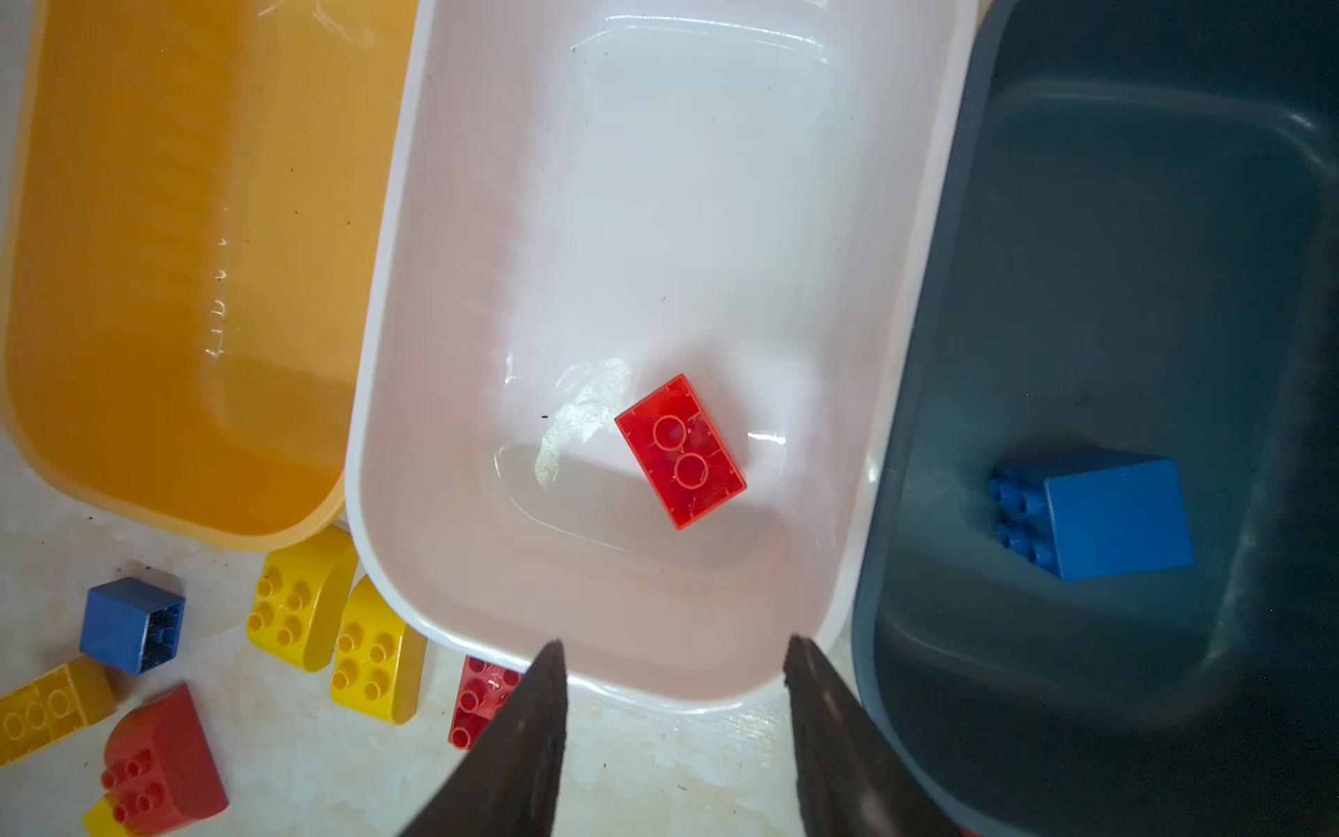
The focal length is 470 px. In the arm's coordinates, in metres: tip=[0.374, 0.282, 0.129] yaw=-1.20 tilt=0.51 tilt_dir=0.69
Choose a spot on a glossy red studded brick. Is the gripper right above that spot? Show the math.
Glossy red studded brick: pixel (682, 450)
Going straight down, the gripper lands at: (714, 530)
Error right in the image ≈ -0.011 m
Error up in the image ≈ 0.033 m
Image right, in the arm's axes = (cos(yaw), sin(yaw)) = (cos(-1.20), sin(-1.20)) = (0.362, -0.932)
Image up, in the arm's axes = (-sin(yaw), cos(yaw)) = (0.932, 0.362)
Move = error right × image right + error up × image up = -0.011 × (0.362, -0.932) + 0.033 × (0.932, 0.362) = (0.027, 0.022) m
Target = tip + move = (0.374, 0.282) + (0.027, 0.022) = (0.401, 0.304) m
Distance to move = √(0.027² + 0.022²) = 0.035 m
Lined up (within 0.02 m)? 0.035 ≥ 0.02, so no
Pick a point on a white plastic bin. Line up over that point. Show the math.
White plastic bin: pixel (451, 506)
Going straight down, the gripper lands at: (714, 530)
Error right in the image ≈ -0.104 m
Error up in the image ≈ 0.011 m
Image right, in the arm's axes = (cos(yaw), sin(yaw)) = (cos(-1.20), sin(-1.20)) = (0.362, -0.932)
Image up, in the arm's axes = (-sin(yaw), cos(yaw)) = (0.932, 0.362)
Move = error right × image right + error up × image up = -0.104 × (0.362, -0.932) + 0.011 × (0.932, 0.362) = (-0.027, 0.101) m
Target = tip + move = (0.374, 0.282) + (-0.027, 0.101) = (0.347, 0.383) m
Distance to move = √((-0.027)² + 0.101²) = 0.105 m
Lined up before moving (within 0.02 m)? 0.105 ≥ 0.02, so no
